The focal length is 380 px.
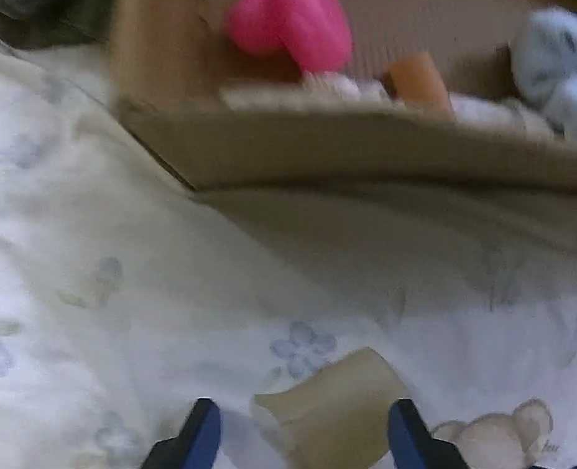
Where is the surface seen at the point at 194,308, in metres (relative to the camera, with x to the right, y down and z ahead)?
(-0.032, 0.025, 0.127)

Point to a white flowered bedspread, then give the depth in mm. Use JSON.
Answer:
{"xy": [72, 256], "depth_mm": 126}

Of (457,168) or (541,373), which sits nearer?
(457,168)

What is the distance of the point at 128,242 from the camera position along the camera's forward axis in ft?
0.425

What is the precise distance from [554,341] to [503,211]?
6.6 centimetres

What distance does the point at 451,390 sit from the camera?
13.0 cm

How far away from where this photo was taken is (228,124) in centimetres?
6.0

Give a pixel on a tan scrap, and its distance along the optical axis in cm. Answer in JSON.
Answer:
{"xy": [333, 429], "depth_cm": 11.7}

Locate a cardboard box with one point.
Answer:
(371, 155)

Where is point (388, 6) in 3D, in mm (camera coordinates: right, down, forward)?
(47, -116, 162)

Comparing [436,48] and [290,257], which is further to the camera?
[436,48]

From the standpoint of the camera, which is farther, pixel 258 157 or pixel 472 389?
pixel 472 389

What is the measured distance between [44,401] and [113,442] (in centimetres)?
3.1

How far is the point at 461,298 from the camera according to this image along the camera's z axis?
5.51 inches

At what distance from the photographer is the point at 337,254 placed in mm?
137

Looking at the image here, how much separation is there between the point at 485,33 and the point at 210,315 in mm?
196

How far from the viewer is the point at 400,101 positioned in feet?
0.503

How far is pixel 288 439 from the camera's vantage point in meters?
0.115

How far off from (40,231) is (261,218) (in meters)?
0.087

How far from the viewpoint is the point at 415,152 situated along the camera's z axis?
0.276 feet
